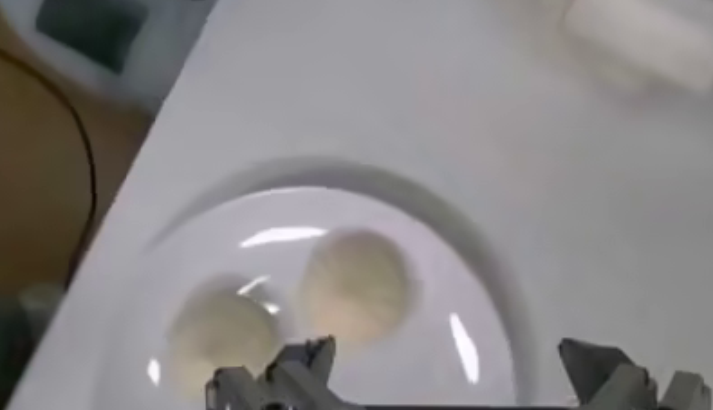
- Give me the range from the camera to pixel (558, 217). Report lengths in centimeters. A rough figure will do.
- Approx. 46 cm.
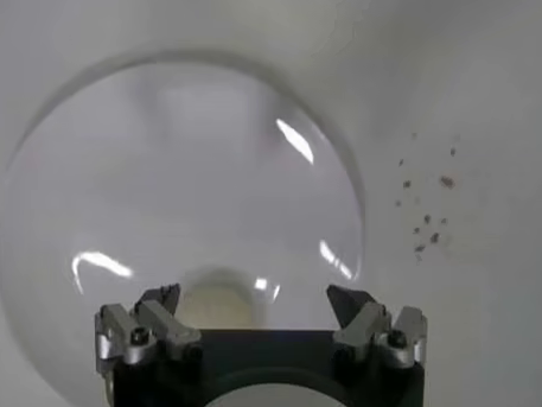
- Give me the range from the camera to pixel (314, 192). Report lengths in centimeters. A rough figure will do.
- Approx. 36 cm.
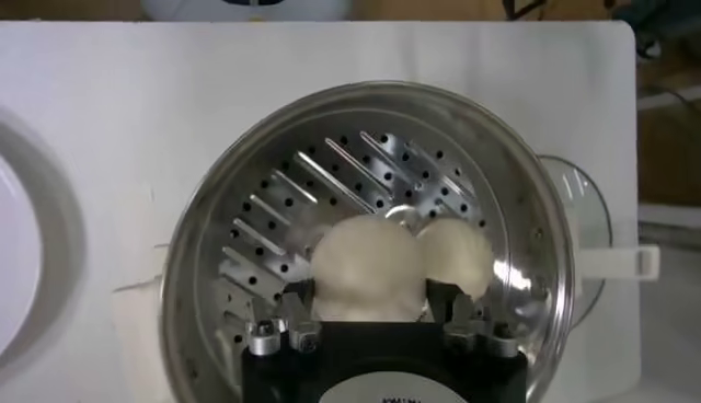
- Give me the range from the camera to pixel (323, 38). Report lengths in centimeters. A rough figure will do.
- Approx. 44 cm.
